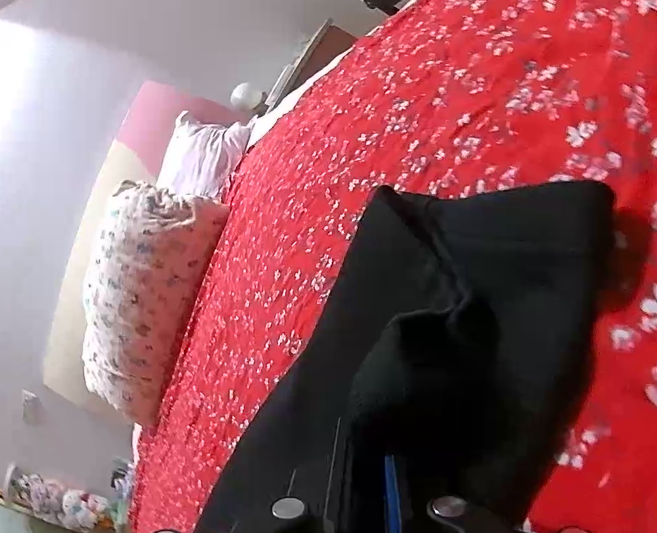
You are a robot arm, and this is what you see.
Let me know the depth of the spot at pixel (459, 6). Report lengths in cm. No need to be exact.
27 cm.
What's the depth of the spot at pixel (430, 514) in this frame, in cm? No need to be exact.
7 cm.
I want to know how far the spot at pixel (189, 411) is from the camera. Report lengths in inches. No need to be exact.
25 in.
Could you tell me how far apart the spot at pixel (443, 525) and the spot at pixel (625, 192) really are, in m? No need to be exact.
0.10 m.
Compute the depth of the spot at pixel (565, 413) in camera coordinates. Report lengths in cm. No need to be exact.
8 cm.
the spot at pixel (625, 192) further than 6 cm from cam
Yes.
